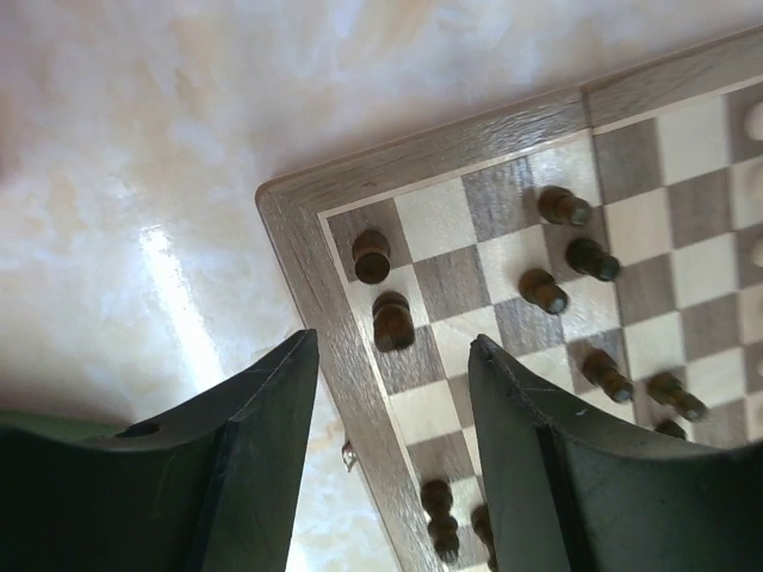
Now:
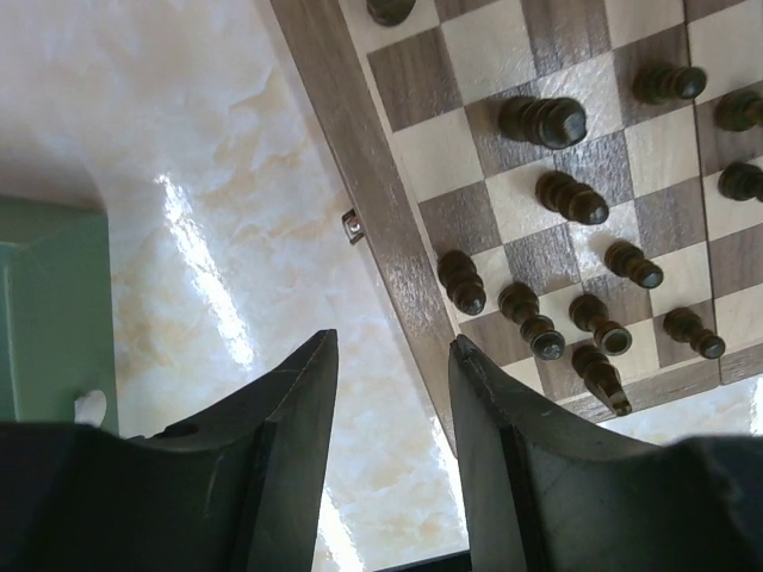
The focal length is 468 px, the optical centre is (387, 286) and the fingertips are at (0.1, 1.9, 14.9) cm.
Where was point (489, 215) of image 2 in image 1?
[465, 455]
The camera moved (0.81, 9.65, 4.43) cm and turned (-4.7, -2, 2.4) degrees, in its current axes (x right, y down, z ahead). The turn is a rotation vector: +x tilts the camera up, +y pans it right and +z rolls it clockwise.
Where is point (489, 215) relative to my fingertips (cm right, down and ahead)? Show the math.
Match in image 1: (465, 455)
Lens distortion: small
Without the rotation = (465, 455) rotated by (4.7, 2, -2.4) degrees = (486, 410)
Disparity in y = 410 − 215 = 195 px
Pixels from centre = 410 − 286 = 124 px
Depth = (focal length × move down − pixels from centre × move ahead) / disparity = (468 × 9.65 − 124 × 4.43) / 195 = (4516.2 − 549.32) / 195 = 3966.88 / 195 = 20.3 cm
Right of the camera = (x − centre x) × depth / focal length = (489 − 387) × 20.3 / 468 = 4.4 cm
Down from the camera = (y − centre y) × depth / focal length = (215 − 286) × 20.3 / 468 = -3.1 cm
From the fingertips = (right, down, depth) − fingertips = (4.4, -3.1, 20.3) − (0.1, 1.9, 14.9) = (4.3, -5.0, 5.4) cm
Would the fingertips close on that exact spot? no
